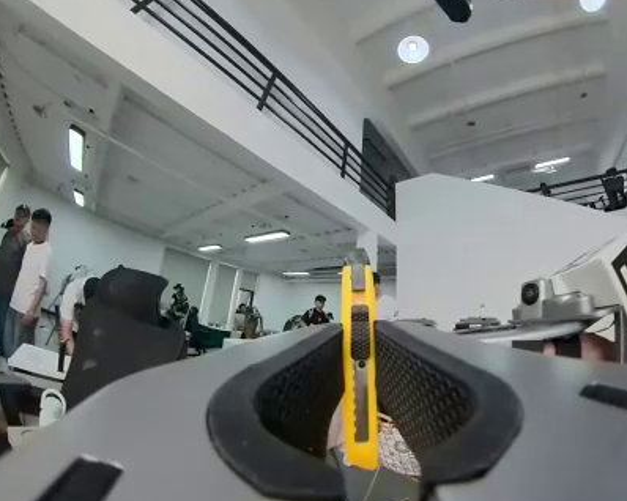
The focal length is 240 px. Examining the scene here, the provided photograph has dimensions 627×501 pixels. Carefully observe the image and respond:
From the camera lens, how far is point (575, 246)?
84.82 inches

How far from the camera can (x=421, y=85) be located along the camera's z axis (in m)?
4.064

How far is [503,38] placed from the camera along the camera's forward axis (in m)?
2.449

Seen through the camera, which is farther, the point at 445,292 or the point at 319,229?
the point at 319,229

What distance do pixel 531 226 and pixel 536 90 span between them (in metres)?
3.633

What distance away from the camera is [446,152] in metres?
5.768

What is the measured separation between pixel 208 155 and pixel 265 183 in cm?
76.0

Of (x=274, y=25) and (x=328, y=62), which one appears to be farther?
(x=328, y=62)

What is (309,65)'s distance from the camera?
303.1 cm

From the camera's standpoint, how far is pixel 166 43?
1.341m

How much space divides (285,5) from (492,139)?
234.94 inches

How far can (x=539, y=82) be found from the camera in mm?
2890

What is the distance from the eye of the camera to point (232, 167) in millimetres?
2750

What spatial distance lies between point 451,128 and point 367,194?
11.447ft

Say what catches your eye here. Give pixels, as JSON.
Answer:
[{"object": "knife", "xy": [356, 366]}]

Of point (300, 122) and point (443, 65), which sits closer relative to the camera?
point (300, 122)

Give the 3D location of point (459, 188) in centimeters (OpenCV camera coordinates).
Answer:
(258.4, -107.2, 361.3)

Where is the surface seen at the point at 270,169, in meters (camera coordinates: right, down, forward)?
(-0.439, -0.779, 2.243)
